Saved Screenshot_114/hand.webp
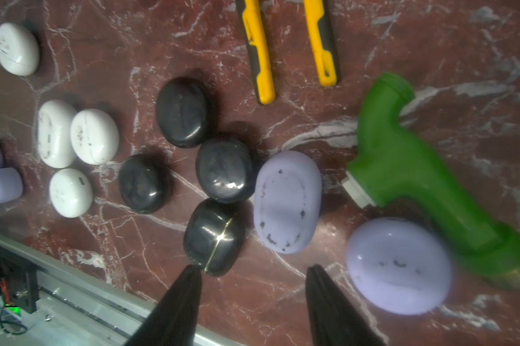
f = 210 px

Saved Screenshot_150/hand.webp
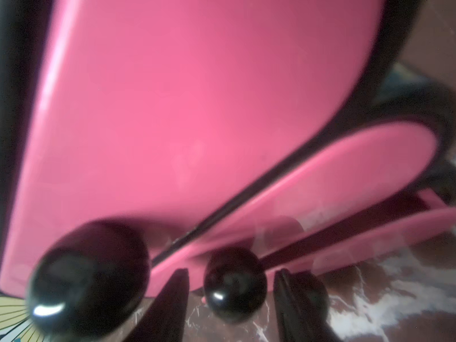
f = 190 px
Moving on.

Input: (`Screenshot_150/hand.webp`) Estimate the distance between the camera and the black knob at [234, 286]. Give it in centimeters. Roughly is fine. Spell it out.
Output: eight centimetres
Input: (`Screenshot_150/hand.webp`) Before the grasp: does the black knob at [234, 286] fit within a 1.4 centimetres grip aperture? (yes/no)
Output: no
